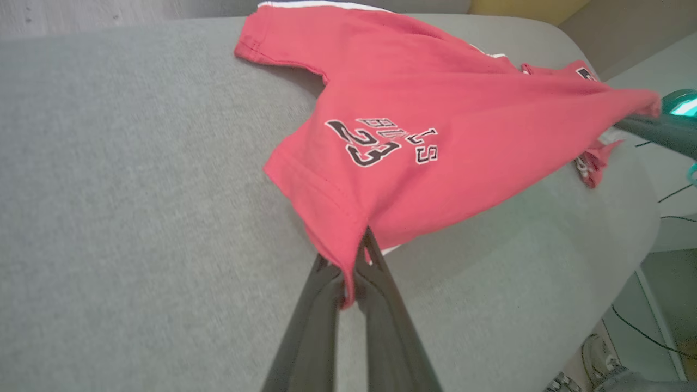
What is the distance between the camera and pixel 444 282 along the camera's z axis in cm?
24.0

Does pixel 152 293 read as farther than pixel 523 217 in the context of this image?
No

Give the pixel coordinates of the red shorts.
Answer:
[462, 104]

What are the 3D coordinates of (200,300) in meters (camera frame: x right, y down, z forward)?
(-0.097, 0.061, 0.173)

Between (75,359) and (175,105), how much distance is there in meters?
0.180

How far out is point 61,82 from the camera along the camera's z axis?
183mm

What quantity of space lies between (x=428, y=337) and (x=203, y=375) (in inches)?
6.73

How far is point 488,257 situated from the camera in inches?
10.47

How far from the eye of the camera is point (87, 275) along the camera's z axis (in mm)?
156

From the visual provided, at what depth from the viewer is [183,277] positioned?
17.3 cm

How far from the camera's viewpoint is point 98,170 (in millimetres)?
174

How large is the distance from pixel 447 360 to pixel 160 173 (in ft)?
0.898

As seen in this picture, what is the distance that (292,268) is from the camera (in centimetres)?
19.7

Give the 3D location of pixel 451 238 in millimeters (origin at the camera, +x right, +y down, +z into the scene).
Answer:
(98, 30, 252)

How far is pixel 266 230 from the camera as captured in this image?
0.647 feet

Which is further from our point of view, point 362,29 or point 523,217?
point 523,217

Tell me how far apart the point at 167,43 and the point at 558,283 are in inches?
18.66

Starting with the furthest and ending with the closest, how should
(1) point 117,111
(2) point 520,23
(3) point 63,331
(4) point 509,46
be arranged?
(2) point 520,23 → (4) point 509,46 → (1) point 117,111 → (3) point 63,331
